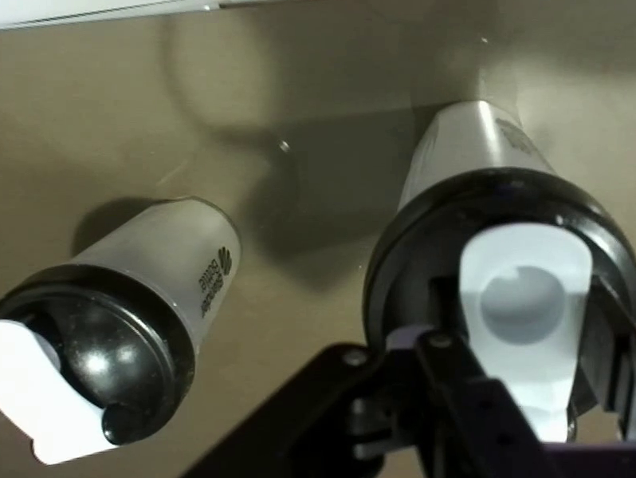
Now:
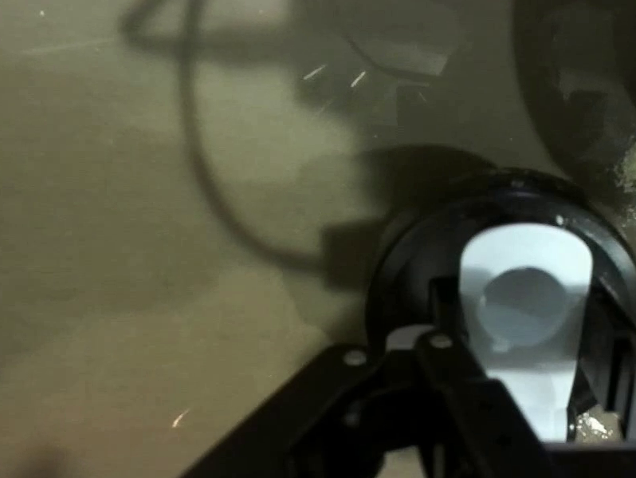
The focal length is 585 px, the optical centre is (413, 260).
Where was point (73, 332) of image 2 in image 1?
hidden
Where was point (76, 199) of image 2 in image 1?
hidden
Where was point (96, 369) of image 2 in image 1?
hidden
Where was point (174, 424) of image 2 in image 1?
hidden
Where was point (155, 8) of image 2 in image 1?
hidden
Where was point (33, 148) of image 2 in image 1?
hidden
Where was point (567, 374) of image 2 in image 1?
moved
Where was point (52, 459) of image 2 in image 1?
out of view
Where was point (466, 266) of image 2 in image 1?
moved
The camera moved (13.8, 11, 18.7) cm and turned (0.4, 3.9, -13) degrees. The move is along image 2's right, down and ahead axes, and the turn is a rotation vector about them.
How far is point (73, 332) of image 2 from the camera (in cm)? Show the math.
Same point in image 1: hidden, so can't triangulate
Depth by eye ≈ 28.7 cm
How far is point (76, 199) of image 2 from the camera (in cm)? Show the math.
Same point in image 1: hidden, so can't triangulate
Depth by eye ≈ 25.6 cm
